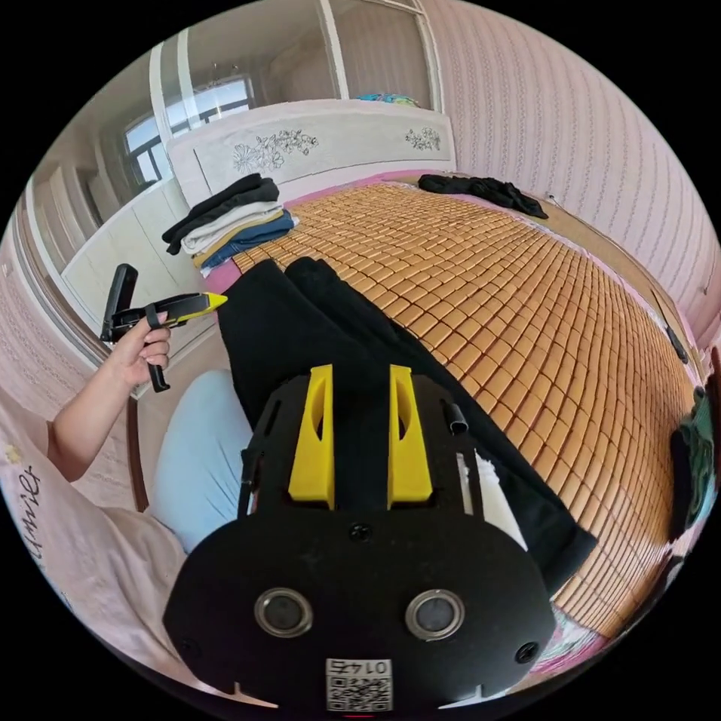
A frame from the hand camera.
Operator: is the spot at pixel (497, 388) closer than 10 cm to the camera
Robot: No
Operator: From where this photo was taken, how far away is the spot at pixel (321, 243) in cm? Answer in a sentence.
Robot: Measured from the camera, the spot at pixel (321, 243) is 45.4 cm away.
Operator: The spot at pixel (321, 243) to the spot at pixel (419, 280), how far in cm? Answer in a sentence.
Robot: The distance from the spot at pixel (321, 243) to the spot at pixel (419, 280) is 27.0 cm.
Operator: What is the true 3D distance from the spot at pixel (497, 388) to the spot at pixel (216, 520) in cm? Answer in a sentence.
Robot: The actual distance between the spot at pixel (497, 388) and the spot at pixel (216, 520) is close to 42.1 cm.
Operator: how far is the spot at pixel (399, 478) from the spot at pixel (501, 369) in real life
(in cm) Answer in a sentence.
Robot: The actual distance between the spot at pixel (501, 369) and the spot at pixel (399, 478) is close to 22.8 cm.
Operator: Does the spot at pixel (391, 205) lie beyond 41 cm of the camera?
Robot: Yes
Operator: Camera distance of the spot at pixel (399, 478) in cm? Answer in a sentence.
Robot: The scene depth at the spot at pixel (399, 478) is 6.0 cm.
